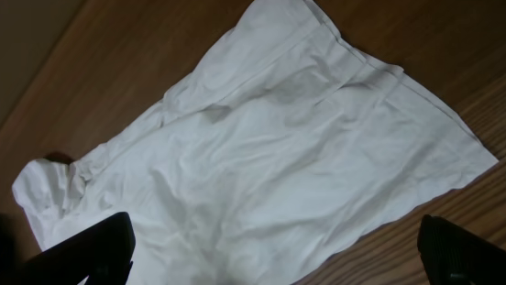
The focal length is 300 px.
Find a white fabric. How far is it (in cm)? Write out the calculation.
Pixel: (296, 144)
Edges: (177, 82), (316, 267)
Apparent span = sqrt((316 - 177)**2 + (267 - 82)**2) = 231 px
Physical span ~ 32.9 cm
Distance from the camera = focal length * physical span / apparent span = 300 * 32.9 / 231 = 42.7 cm
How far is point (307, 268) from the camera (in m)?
0.41
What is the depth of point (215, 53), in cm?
42.1
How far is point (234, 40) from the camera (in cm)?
41.1
